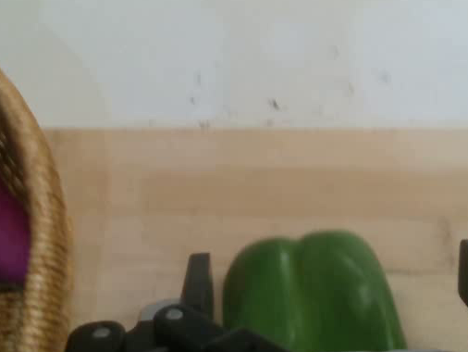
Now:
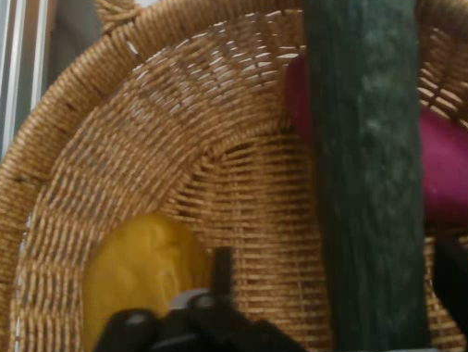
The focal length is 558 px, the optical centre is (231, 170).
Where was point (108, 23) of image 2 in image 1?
out of view
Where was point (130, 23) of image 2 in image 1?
out of view
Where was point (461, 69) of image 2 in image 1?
[4, 141]
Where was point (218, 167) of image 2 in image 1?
out of view
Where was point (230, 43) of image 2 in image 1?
out of view
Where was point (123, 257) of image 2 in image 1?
out of view
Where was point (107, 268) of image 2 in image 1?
out of view
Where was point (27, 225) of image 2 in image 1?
out of view
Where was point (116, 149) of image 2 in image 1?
out of view
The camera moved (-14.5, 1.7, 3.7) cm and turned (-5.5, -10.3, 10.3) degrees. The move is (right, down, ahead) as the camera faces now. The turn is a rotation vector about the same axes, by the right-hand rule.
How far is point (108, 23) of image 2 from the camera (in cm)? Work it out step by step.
Same point in image 1: out of view, so can't triangulate
Estimated depth ~ 24.3 cm
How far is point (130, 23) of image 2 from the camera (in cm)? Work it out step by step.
Same point in image 1: out of view, so can't triangulate
Estimated depth ~ 24.4 cm
